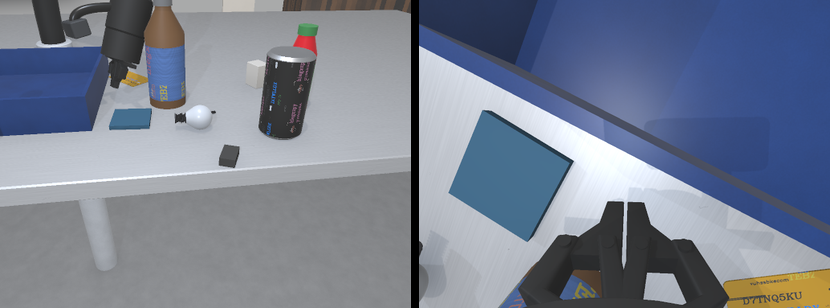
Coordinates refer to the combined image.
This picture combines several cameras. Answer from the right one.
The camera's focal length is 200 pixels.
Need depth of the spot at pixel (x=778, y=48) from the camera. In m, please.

0.099 m.

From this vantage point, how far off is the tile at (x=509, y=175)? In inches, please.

4.9 in.

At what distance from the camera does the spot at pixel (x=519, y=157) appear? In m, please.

0.121 m.

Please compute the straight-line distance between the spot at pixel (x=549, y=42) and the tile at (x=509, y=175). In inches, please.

3.2 in.

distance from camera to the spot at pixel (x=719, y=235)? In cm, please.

12.0 cm.

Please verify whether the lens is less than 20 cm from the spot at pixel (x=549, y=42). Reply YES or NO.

YES.

